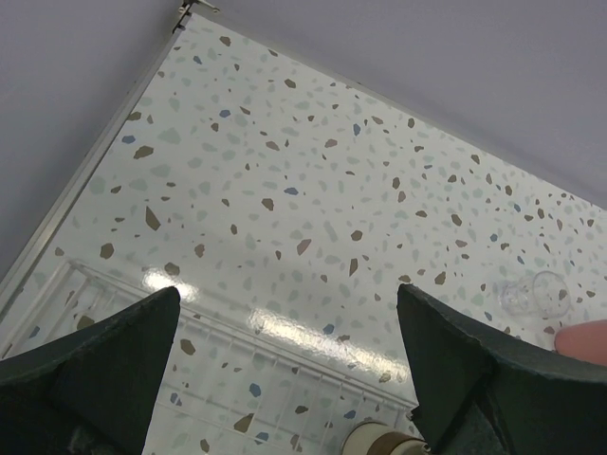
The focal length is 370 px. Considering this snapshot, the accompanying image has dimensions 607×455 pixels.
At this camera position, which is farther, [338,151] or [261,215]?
[338,151]

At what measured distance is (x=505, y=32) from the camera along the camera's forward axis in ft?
1.543

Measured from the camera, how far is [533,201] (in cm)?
63.3

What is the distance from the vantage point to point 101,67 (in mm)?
447

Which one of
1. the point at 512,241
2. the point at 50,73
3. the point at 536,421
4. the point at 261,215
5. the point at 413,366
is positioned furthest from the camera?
the point at 512,241

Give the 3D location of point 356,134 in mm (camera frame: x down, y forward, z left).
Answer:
(-149, 570, -72)

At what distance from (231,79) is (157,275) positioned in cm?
30.1

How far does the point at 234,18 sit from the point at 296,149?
241 millimetres

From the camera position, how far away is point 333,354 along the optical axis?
46.1 cm

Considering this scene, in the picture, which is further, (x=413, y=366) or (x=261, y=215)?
(x=261, y=215)

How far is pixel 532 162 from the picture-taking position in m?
0.652

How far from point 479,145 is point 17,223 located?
676mm

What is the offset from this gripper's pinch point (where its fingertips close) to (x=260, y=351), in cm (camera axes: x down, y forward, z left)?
(11.9, 29.0, 5.0)

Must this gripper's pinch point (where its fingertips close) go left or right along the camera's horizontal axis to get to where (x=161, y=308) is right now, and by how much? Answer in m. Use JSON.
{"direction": "left", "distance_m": 0.044}

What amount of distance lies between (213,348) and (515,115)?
0.561 m

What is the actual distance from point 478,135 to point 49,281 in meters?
0.659

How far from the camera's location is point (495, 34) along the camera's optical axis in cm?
47.6

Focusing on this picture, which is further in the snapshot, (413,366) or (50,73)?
(50,73)

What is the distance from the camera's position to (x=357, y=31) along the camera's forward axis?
536 mm

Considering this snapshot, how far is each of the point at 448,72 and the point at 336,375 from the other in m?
0.461

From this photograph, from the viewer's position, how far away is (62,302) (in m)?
0.396

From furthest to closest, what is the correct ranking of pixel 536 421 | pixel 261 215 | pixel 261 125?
pixel 261 125, pixel 261 215, pixel 536 421

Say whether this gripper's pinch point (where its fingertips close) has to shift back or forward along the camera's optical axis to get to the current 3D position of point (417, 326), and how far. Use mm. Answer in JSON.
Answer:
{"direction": "back", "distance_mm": 26}

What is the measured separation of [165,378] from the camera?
1.320ft

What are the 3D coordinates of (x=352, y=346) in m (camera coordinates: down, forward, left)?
(0.148, 0.471, -0.054)

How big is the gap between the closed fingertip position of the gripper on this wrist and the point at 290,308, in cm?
32.4

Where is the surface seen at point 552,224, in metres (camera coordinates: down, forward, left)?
(-0.011, 0.629, -0.417)
